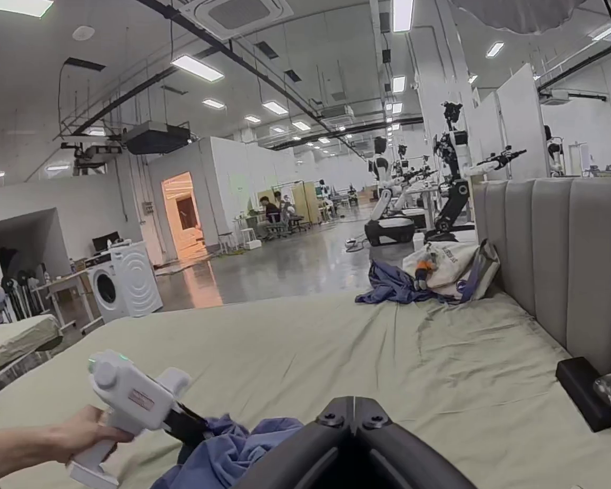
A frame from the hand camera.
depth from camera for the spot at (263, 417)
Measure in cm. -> approx. 50.7 centimetres
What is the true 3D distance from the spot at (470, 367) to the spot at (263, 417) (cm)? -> approx. 42.2 centimetres
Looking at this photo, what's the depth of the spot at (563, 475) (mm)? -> approx. 195 millimetres
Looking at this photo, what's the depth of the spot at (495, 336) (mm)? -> approx. 561 millimetres
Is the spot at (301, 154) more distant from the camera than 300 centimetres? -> yes
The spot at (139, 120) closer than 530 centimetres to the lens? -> no
